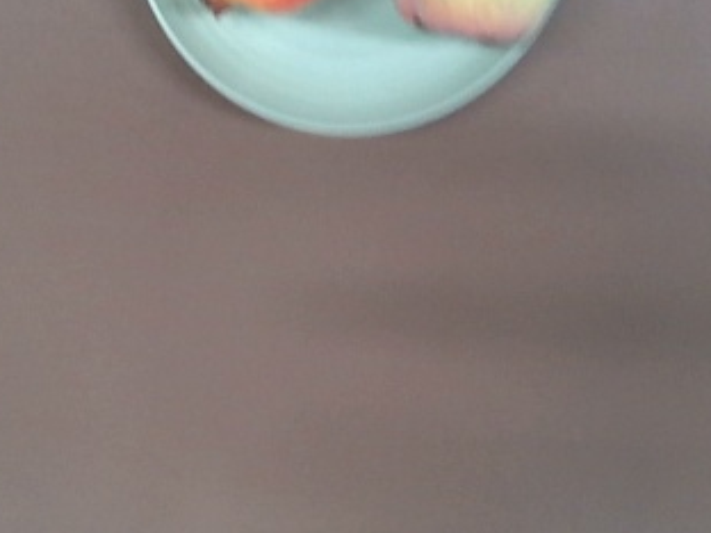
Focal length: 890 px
depth of the spot at (607, 258) (inches): 21.4
camera depth of the spot at (677, 522) (inches): 24.4
closer one (the spot at (657, 468), the spot at (274, 199)): spot at (274, 199)
range to the spot at (379, 504) (inches): 23.4
